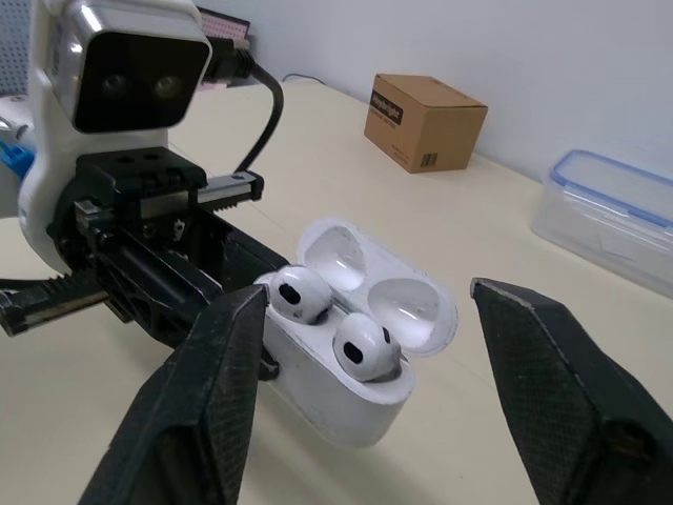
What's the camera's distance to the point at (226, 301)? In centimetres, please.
8.4

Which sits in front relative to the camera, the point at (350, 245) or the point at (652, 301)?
point at (350, 245)

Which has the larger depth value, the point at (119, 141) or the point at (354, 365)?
point at (119, 141)

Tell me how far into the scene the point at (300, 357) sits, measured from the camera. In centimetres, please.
10.3

